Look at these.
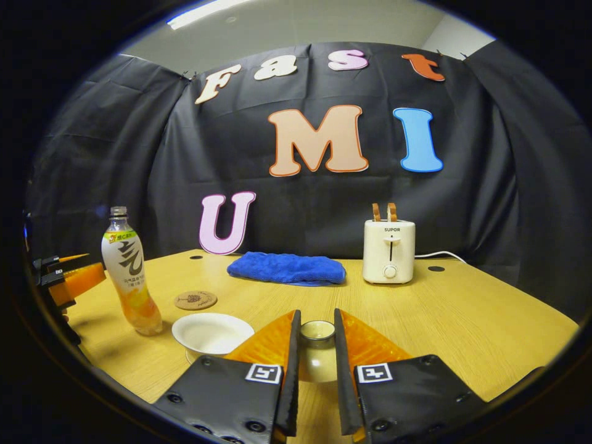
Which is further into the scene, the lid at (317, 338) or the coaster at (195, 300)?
the coaster
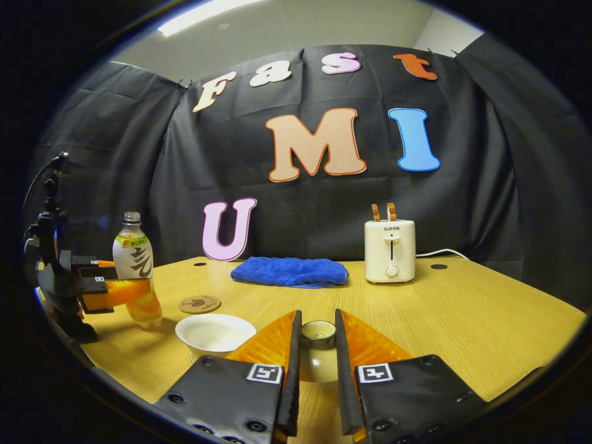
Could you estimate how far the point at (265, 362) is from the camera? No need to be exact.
about 72 millimeters
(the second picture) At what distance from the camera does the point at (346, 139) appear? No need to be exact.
about 707 millimeters
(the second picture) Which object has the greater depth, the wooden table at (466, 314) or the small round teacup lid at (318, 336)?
the wooden table
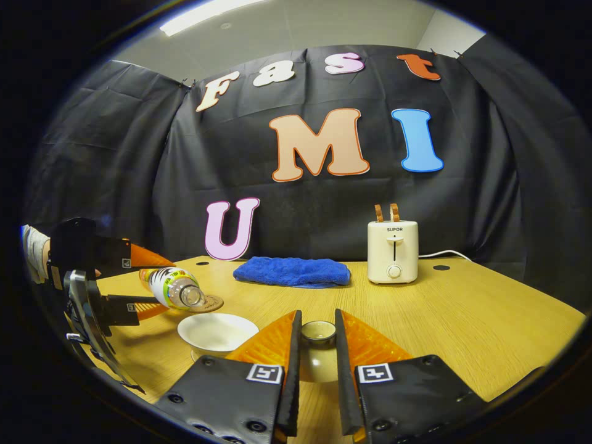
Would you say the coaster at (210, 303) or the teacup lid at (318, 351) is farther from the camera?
the coaster
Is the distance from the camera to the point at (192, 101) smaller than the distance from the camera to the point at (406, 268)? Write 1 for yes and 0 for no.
0
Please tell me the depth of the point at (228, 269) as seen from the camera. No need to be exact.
about 709 millimeters
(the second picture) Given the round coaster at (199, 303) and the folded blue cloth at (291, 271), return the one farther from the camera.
the folded blue cloth
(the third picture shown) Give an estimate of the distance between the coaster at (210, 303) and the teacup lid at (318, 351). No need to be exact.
about 357 millimeters
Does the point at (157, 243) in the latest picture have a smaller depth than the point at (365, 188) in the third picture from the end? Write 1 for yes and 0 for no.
0
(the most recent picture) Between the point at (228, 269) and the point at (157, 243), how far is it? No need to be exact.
about 674 millimeters
